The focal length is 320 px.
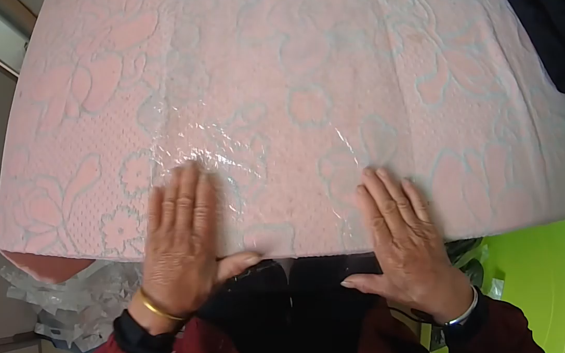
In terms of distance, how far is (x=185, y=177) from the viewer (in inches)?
13.42

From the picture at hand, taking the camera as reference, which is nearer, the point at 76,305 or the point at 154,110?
the point at 154,110

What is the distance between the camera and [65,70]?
39.0cm

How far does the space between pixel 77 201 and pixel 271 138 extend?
0.258 m

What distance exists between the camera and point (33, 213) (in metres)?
0.339

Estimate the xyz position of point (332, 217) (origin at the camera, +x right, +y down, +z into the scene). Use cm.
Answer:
(5.6, 4.4, 34.5)

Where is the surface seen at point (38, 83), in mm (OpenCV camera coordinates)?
(-382, -156, 386)

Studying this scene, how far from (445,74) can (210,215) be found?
0.360 meters

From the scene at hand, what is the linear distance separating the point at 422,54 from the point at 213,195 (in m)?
0.338

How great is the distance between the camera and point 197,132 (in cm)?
36.4

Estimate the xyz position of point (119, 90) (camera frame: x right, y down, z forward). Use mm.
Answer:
(-216, -120, 380)

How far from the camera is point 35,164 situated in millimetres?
355

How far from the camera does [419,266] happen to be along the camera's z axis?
0.304m

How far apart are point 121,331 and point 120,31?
1.376 ft

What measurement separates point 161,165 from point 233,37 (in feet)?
0.641

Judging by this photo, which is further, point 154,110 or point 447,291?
point 154,110

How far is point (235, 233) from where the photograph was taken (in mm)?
340

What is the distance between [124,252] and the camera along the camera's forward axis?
33.4cm

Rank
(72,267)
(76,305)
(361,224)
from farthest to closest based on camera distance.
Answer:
(76,305) → (72,267) → (361,224)

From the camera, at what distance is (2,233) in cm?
33.0

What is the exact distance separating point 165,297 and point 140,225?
9.6cm

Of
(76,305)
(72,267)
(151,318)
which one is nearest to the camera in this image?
(151,318)
